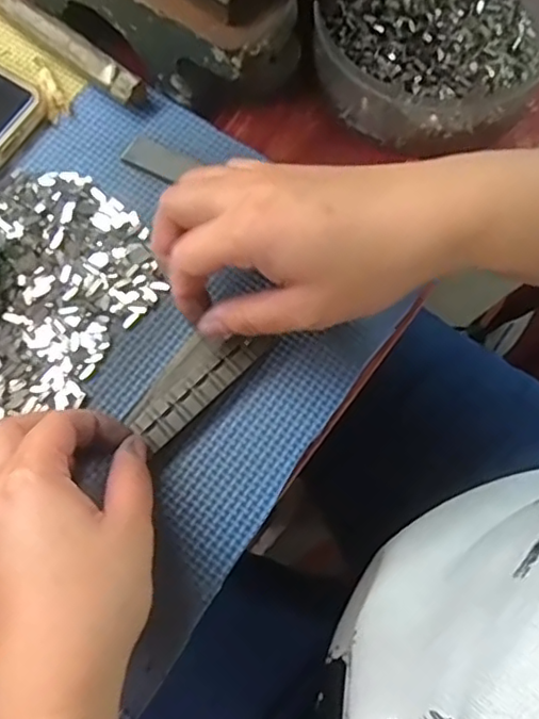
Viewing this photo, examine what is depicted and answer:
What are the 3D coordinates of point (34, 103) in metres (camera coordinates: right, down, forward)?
(-0.136, -0.148, 0.374)

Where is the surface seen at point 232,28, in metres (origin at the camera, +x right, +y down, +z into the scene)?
(-0.018, -0.161, 0.322)

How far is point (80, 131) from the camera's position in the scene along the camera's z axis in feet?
1.248

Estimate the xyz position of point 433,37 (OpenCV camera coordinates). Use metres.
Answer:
(0.095, -0.188, 0.392)

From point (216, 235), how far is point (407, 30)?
212 mm

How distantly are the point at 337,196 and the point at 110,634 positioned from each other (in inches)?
7.35

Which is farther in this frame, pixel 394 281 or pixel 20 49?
pixel 20 49

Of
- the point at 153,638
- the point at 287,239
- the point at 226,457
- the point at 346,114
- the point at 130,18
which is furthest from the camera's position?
the point at 346,114

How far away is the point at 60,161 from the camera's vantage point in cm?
37.2

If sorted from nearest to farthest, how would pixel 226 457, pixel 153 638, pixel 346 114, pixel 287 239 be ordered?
pixel 287 239
pixel 153 638
pixel 226 457
pixel 346 114

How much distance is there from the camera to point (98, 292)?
340 mm

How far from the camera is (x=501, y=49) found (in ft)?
1.302

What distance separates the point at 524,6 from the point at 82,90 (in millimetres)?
271

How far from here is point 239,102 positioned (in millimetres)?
401

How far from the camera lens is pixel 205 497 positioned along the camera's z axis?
0.311 m

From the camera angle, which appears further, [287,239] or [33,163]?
[33,163]

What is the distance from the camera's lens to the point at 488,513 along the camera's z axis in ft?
1.244

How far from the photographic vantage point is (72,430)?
27.6 centimetres

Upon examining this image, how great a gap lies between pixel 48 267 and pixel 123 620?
188 millimetres

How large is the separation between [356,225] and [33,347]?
0.175 m

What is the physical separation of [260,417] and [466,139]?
196 mm

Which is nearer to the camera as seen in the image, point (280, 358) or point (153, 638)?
point (153, 638)

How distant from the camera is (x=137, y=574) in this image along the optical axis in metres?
0.247
